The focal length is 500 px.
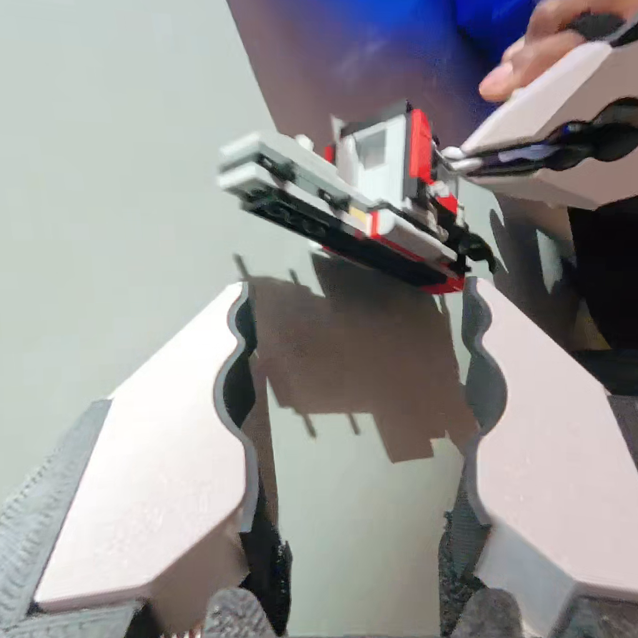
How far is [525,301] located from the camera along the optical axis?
0.34m

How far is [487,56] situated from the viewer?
0.37 metres

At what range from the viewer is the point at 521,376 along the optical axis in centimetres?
9.2

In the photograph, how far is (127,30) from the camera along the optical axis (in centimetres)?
15.8

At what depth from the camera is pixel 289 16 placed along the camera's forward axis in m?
0.21

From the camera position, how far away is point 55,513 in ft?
0.24

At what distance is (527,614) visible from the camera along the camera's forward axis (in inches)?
2.53

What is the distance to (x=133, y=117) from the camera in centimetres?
15.3

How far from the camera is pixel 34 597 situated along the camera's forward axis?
6.3 cm
